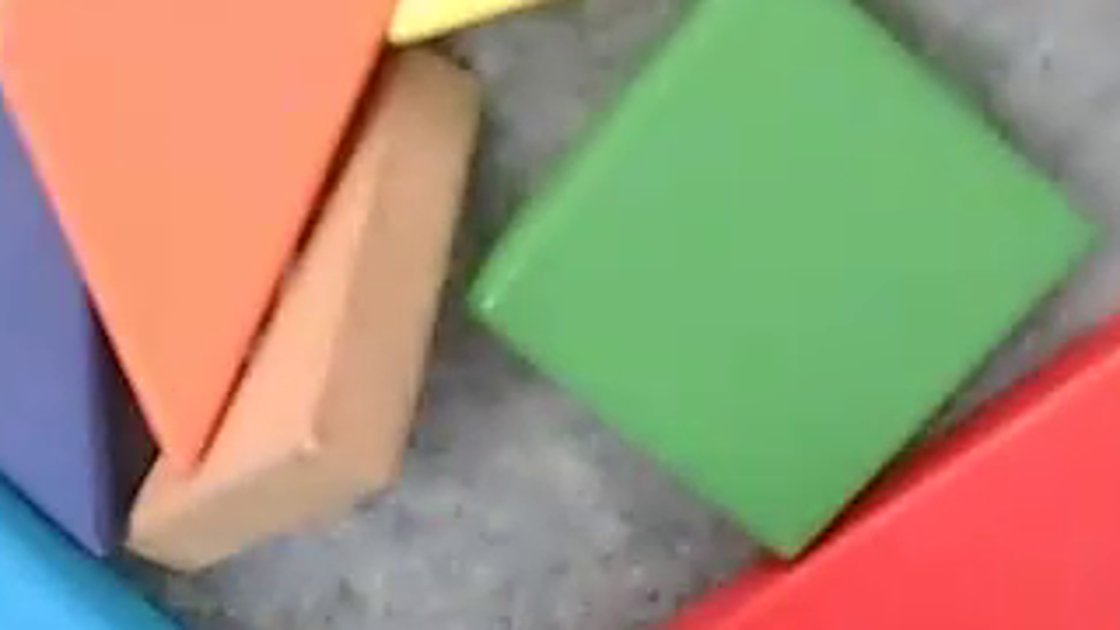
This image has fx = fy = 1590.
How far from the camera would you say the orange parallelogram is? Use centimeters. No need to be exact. roughly 12 cm
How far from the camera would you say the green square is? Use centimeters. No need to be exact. roughly 12 cm
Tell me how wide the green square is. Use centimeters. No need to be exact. roughly 4 cm
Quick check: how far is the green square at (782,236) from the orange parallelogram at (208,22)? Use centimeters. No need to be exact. roughly 5 cm
